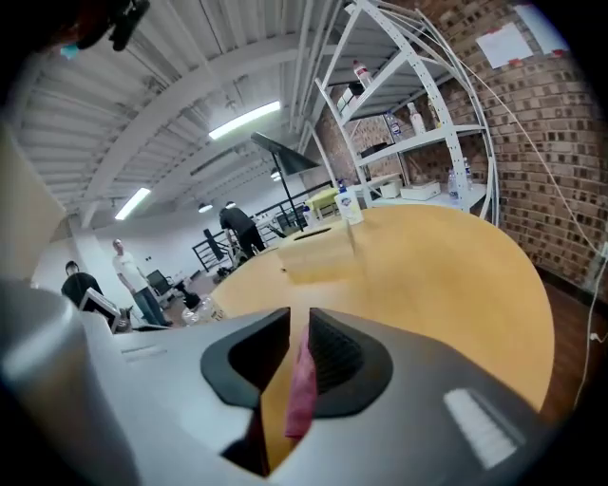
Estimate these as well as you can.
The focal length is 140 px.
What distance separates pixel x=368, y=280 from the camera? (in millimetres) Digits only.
270

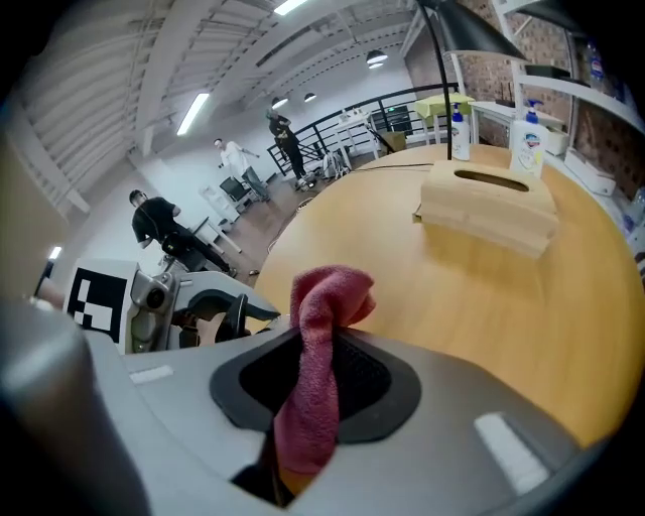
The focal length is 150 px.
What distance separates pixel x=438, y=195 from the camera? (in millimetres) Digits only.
200

